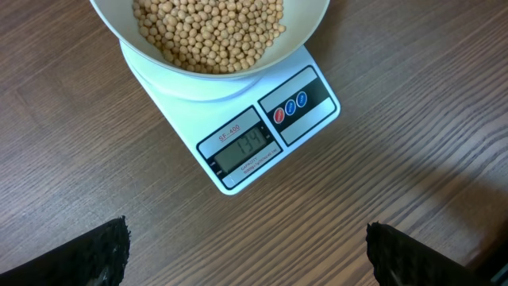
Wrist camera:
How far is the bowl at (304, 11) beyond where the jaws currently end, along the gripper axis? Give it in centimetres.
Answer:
16.5 centimetres
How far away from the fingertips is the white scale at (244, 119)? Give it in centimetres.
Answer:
16.4 centimetres
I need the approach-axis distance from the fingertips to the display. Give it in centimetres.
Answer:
15.6 centimetres
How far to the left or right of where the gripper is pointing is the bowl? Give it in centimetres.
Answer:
right 4.1 centimetres
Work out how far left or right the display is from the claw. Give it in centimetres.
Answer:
left 0.4 centimetres
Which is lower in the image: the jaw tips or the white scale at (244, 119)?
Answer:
the jaw tips
